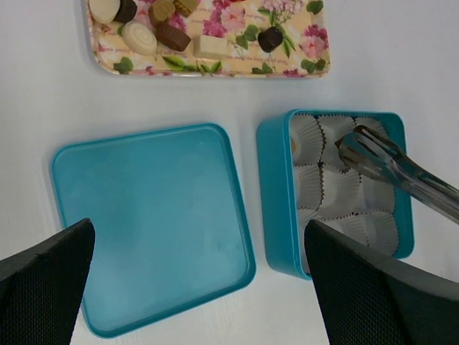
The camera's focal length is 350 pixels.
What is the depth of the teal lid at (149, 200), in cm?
35.8
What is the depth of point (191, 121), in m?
0.38
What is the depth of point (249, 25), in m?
0.41
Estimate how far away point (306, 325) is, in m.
0.42
